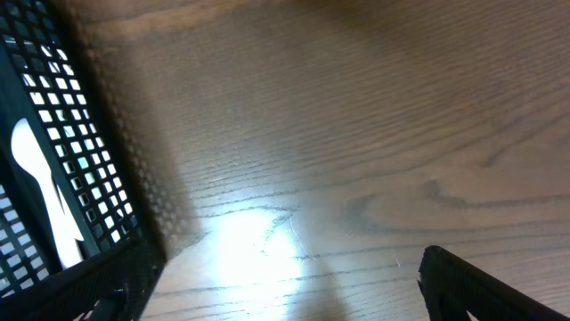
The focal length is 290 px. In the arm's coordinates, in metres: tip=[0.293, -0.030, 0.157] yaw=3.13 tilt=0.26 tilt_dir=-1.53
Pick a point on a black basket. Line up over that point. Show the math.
Black basket: pixel (48, 90)
Spot straight below the gripper: (285, 165)
Error right in the image: about -0.166 m
Error up in the image: about 0.063 m
Image right, in the arm's axes = (cos(yaw), sin(yaw)) = (cos(3.13), sin(3.13)) = (-1.000, 0.012)
Image up, in the arm's axes = (-sin(yaw), cos(yaw)) = (-0.012, -1.000)
Move = error right * image right + error up * image up = -0.166 * (-1.000, 0.012) + 0.063 * (-0.012, -1.000) = (0.165, -0.065) m
Goal = tip + move = (0.293, -0.030) + (0.165, -0.065) = (0.458, -0.095) m
Length of the move = sqrt(0.165^2 + (-0.065)^2) = 0.177 m
Already lined up (within 0.02 m)? 0.177 >= 0.02, so no
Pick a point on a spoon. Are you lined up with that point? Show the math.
Spoon: pixel (27, 151)
Spot straight below the gripper: (285, 165)
Error right in the image: about -0.233 m
Error up in the image: about 0.012 m
Image right, in the arm's axes = (cos(yaw), sin(yaw)) = (cos(3.13), sin(3.13)) = (-1.000, 0.012)
Image up, in the arm's axes = (-sin(yaw), cos(yaw)) = (-0.012, -1.000)
Move = error right * image right + error up * image up = -0.233 * (-1.000, 0.012) + 0.012 * (-0.012, -1.000) = (0.233, -0.015) m
Goal = tip + move = (0.293, -0.030) + (0.233, -0.015) = (0.526, -0.045) m
Length of the move = sqrt(0.233^2 + (-0.015)^2) = 0.233 m
Lined up (within 0.02 m)? 0.233 >= 0.02, so no
